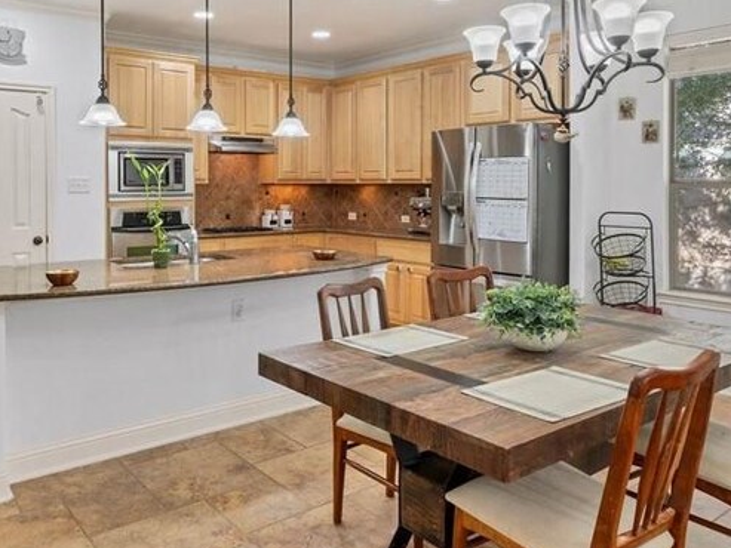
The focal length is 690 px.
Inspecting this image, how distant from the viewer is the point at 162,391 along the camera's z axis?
3.61 m

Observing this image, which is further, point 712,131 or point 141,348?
point 712,131

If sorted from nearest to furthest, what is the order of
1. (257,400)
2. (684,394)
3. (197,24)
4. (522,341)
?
1. (684,394)
2. (522,341)
3. (257,400)
4. (197,24)

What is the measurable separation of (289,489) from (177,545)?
587 mm

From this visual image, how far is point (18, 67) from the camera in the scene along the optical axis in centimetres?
498

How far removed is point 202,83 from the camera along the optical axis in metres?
6.21

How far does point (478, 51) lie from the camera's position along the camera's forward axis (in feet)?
9.07

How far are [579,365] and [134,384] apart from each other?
2.28 meters

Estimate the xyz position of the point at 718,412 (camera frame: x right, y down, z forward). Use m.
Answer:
(2.07, 0.81, 3.97)

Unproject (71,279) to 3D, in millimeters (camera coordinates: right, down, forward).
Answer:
(-1278, 22, 3094)

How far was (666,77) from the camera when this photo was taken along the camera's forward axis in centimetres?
439

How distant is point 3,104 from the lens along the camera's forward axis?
496 centimetres

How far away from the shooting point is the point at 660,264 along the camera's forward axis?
455 centimetres

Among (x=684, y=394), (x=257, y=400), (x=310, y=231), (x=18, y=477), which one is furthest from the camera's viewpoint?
(x=310, y=231)

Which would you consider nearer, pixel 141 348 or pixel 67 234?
pixel 141 348

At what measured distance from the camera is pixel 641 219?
15.1 feet

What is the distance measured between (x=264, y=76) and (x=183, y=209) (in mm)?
1623

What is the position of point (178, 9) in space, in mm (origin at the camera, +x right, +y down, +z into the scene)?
(-1369, -1946, 5155)

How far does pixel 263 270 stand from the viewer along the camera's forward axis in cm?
365

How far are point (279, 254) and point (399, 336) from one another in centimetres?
200

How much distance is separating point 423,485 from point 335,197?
567 cm

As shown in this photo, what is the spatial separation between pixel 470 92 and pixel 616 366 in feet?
12.3

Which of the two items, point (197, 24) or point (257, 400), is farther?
point (197, 24)
